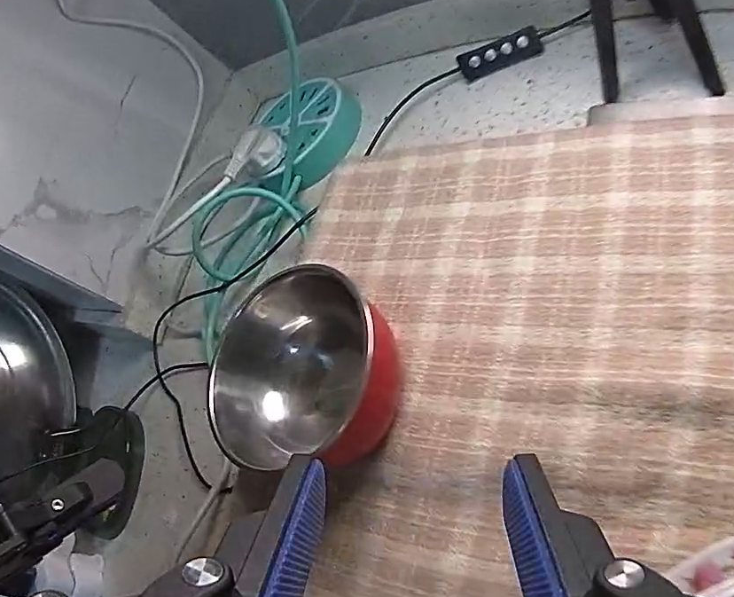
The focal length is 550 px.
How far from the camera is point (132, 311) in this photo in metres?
0.491

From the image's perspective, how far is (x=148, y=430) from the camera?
47.5 cm

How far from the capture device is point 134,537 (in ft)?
1.418

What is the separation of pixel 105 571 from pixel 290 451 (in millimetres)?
324

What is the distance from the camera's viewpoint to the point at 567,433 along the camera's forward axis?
0.750ft

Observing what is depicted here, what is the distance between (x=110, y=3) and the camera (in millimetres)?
449

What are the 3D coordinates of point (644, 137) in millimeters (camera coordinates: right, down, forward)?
(152, -92, 269)

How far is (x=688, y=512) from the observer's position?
0.608 feet

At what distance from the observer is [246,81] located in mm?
575

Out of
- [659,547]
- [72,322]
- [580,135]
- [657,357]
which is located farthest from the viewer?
[72,322]

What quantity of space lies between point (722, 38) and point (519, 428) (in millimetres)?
307

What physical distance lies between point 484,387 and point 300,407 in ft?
0.346

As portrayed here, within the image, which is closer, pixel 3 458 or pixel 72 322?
pixel 3 458

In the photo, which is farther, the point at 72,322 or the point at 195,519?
the point at 72,322

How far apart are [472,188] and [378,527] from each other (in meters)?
0.203

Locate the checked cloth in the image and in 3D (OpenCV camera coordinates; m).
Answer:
[631,333], at (0.121, 0.015, 0.231)

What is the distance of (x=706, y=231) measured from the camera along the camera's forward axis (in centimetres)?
22.8

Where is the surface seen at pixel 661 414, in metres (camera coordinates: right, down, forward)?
(0.125, 0.049, 0.207)
